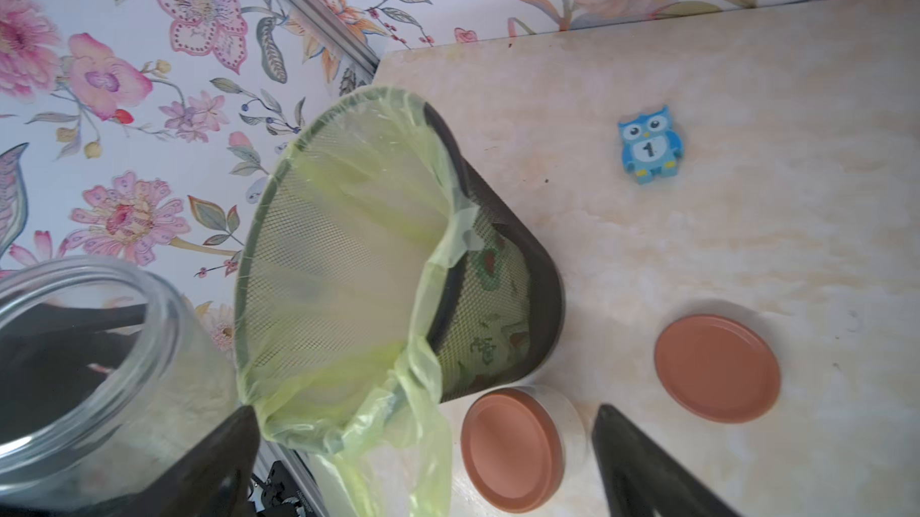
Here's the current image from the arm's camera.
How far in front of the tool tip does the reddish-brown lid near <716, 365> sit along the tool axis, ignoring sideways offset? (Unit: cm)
14.9 cm from the fingertips.

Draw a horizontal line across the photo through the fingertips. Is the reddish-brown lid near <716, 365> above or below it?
The reddish-brown lid near <716, 365> appears above the fingertips in the photo.

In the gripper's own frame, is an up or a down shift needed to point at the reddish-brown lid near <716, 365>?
Shift down.

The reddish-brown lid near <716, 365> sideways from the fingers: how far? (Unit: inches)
That's 9.6 in to the right.

